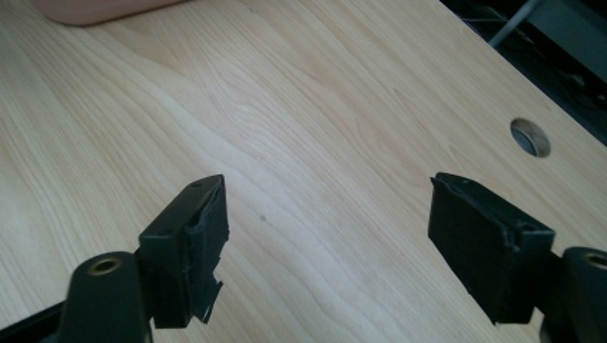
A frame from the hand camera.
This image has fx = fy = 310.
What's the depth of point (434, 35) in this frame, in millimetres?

Approx. 361 mm.

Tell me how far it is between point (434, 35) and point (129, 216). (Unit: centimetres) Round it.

Approx. 36 cm.

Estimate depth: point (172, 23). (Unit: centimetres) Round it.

Approx. 26 cm.

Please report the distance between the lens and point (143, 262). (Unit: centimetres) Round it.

Approx. 7 cm.

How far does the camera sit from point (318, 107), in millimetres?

Approx. 265 mm.

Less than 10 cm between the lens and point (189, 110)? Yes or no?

No.

